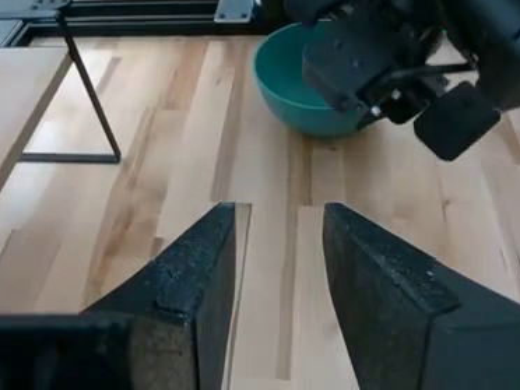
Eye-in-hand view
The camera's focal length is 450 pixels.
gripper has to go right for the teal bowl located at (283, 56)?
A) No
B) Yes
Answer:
B)
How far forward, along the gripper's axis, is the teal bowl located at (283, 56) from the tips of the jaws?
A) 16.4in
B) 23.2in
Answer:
A)
